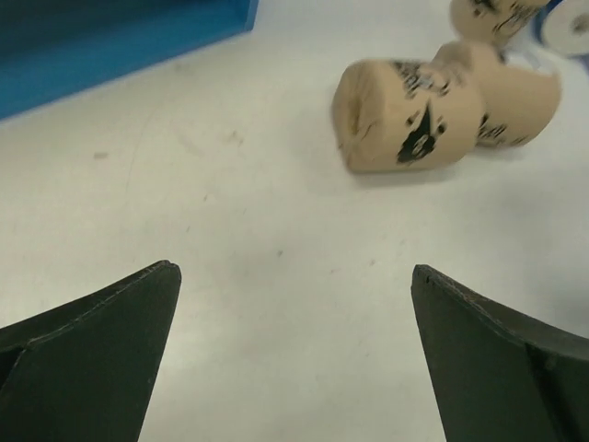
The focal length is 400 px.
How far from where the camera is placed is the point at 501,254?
0.438 meters

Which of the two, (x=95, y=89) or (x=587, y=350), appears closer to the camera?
(x=587, y=350)

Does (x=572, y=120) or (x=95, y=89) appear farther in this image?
(x=572, y=120)

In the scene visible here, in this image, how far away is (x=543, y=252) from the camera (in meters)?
0.455

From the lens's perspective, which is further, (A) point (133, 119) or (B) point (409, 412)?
(A) point (133, 119)

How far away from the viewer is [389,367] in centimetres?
36.0

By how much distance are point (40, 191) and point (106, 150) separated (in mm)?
65

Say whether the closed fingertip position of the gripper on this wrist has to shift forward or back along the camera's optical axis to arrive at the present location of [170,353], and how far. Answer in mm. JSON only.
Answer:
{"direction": "forward", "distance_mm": 171}

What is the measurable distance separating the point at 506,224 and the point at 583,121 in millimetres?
254

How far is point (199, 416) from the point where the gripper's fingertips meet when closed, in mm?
220

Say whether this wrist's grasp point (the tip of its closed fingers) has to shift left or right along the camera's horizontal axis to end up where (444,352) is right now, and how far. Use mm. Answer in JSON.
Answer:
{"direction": "right", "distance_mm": 43}

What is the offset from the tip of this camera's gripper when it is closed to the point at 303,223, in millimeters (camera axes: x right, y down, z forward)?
(9, -16, 243)

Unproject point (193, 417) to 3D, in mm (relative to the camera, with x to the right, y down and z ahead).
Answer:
(-78, 152, 307)

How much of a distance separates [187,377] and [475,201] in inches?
14.17

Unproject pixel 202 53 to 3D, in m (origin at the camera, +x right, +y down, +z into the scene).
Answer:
(-0.100, -0.181, 0.436)

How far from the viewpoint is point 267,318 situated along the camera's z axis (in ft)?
1.148

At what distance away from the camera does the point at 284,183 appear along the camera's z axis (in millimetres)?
403

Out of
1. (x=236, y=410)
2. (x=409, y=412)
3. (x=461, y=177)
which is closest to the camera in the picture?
(x=236, y=410)

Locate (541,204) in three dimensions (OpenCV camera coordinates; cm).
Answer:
(30.8, -2.0, 48.2)

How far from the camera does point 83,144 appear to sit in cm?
36.6

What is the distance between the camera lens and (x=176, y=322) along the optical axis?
1.082 ft

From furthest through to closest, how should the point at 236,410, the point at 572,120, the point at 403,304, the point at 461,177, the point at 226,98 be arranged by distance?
the point at 572,120 > the point at 461,177 > the point at 226,98 > the point at 403,304 > the point at 236,410

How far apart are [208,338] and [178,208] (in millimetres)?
119

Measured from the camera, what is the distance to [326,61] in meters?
0.479

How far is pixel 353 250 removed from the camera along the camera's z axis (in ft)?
1.298

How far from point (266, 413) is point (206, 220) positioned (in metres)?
0.174

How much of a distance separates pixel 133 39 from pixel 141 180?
153 millimetres
